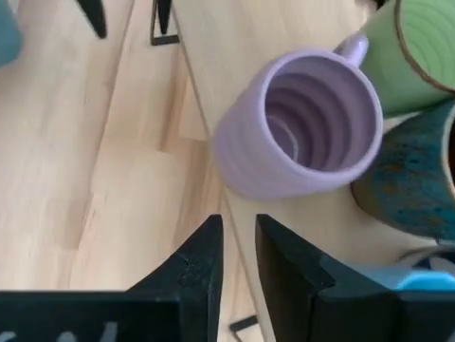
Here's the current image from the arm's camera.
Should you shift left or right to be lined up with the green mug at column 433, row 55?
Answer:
right
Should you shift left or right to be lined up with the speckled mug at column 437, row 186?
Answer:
right
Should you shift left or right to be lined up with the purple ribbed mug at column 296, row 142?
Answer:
right
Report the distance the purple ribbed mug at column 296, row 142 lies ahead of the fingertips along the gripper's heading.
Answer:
about 149 millimeters
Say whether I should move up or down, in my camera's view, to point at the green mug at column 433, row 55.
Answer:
up
